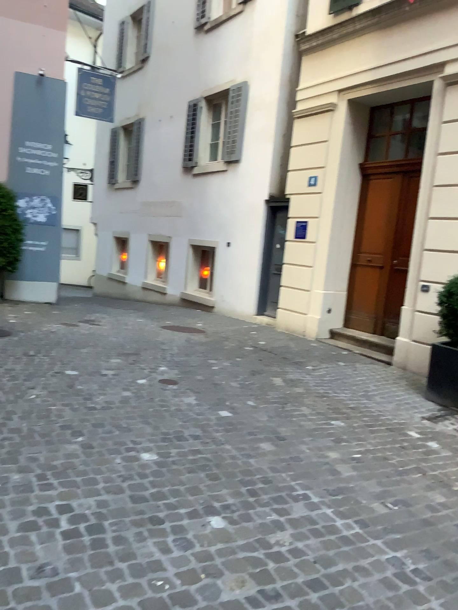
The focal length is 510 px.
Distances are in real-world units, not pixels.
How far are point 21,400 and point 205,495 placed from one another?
1.60m

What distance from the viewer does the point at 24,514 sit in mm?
2223

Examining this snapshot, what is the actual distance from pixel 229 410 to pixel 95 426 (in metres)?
1.21

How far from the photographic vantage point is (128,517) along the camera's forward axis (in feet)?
7.65

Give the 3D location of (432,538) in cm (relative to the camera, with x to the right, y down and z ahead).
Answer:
(103, 122, 258)

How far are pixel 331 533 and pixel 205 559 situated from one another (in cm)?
71

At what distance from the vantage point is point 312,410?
173 inches

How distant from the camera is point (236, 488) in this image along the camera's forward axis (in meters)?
2.80

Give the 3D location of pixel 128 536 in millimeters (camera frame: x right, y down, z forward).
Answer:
(-429, 1029, 2195)

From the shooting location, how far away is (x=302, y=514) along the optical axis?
263 cm

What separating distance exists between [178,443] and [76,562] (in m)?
1.32

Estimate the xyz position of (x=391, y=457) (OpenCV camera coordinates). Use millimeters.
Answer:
(1162, 1136, 3617)

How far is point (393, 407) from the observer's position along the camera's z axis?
475 centimetres

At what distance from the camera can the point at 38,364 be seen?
4.43 meters

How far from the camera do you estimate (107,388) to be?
13.6 ft

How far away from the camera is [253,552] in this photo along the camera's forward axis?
223 cm
